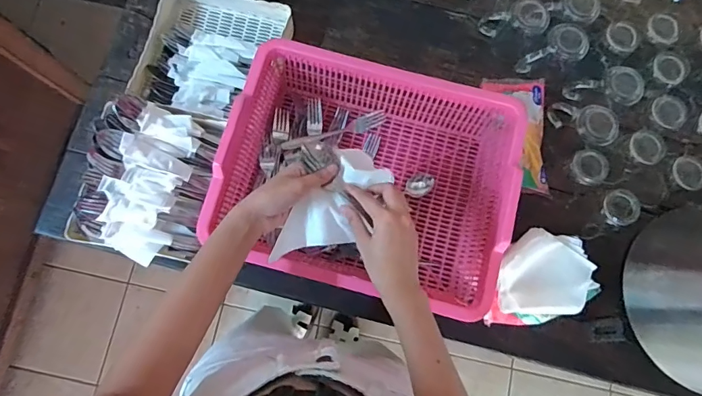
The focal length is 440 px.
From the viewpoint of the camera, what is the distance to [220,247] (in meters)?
0.450

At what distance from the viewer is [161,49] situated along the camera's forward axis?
697 millimetres

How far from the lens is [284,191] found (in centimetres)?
48.2

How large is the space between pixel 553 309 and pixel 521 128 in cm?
24.6

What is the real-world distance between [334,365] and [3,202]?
999 millimetres

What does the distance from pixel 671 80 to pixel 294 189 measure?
1.936 feet

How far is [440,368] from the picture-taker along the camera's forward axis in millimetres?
424

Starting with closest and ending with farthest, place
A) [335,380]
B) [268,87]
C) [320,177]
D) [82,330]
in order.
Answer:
1. [335,380]
2. [320,177]
3. [268,87]
4. [82,330]

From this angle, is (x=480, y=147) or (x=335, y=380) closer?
(x=335, y=380)

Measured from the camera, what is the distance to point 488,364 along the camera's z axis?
4.170 ft

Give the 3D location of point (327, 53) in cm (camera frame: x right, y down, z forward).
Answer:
(-3.6, -22.1, 66.0)

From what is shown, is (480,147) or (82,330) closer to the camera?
(480,147)

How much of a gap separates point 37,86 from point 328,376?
99.8 centimetres

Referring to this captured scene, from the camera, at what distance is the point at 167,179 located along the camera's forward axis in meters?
0.613

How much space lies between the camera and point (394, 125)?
0.696 meters

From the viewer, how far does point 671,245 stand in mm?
607

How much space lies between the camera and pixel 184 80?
0.694m

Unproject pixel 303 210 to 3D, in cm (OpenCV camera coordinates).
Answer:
(-5.7, 1.5, 51.8)

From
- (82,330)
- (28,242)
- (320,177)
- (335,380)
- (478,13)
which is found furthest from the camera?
(82,330)

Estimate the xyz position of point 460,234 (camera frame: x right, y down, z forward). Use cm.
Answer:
(16.7, 5.5, 66.6)

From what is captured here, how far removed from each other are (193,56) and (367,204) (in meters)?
0.421

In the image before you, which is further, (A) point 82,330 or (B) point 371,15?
(A) point 82,330

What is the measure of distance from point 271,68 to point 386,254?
0.339m
